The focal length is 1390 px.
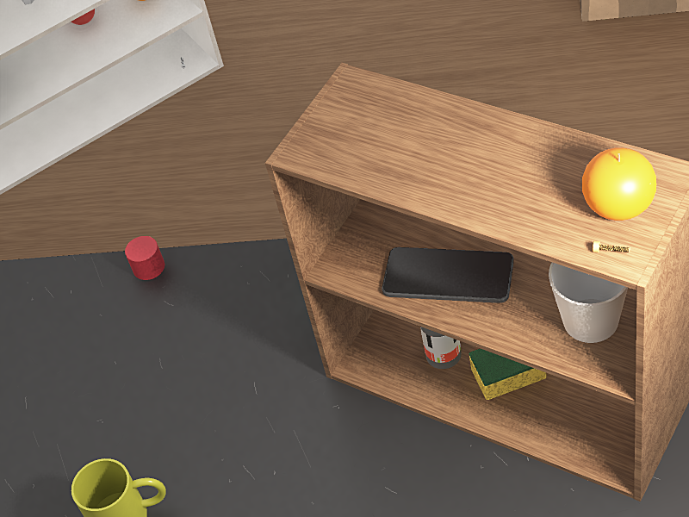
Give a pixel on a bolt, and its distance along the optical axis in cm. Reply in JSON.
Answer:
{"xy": [605, 247], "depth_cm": 142.9}

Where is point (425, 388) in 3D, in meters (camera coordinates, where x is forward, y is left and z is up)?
(1.877, -0.110, -0.175)

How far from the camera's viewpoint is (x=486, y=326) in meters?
1.66

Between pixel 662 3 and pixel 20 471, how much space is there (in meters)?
2.10

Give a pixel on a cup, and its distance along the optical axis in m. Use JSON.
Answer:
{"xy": [586, 315], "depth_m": 1.568}

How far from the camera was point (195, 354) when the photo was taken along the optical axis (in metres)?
1.98

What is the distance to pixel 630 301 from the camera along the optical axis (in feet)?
5.42

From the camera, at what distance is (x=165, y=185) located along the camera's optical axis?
10.757ft

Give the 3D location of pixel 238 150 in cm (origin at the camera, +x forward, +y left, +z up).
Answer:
(331.6, 25.4, 25.8)

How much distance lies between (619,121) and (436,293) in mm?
1617

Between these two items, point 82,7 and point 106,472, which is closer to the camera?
point 106,472

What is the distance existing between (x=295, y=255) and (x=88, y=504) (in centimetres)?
44.0

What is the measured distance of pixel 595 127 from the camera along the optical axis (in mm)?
3186

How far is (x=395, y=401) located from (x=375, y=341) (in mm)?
105

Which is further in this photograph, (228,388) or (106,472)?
(228,388)

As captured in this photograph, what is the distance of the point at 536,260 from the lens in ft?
5.62

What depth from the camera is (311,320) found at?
1.82 meters

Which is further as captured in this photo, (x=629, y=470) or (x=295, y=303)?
(x=295, y=303)

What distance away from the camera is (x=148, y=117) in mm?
3437
